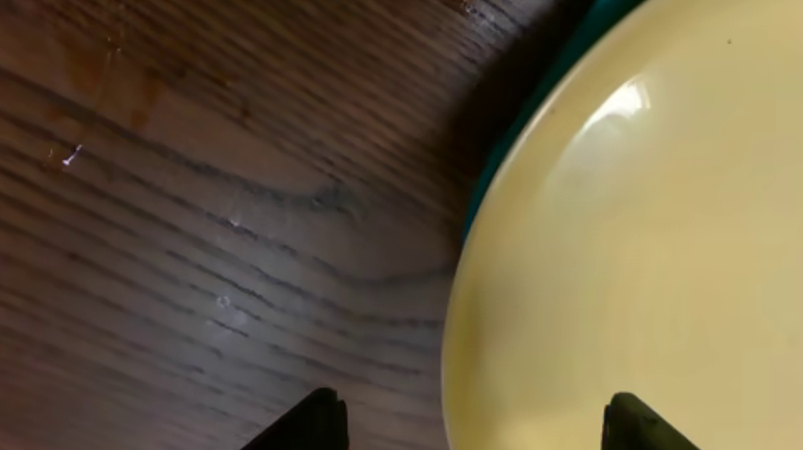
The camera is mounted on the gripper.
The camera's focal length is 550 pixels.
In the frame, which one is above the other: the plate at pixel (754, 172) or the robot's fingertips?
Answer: the plate at pixel (754, 172)
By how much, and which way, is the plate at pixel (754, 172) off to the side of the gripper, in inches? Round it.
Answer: right by 3
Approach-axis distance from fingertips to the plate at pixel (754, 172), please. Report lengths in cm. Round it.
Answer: 6
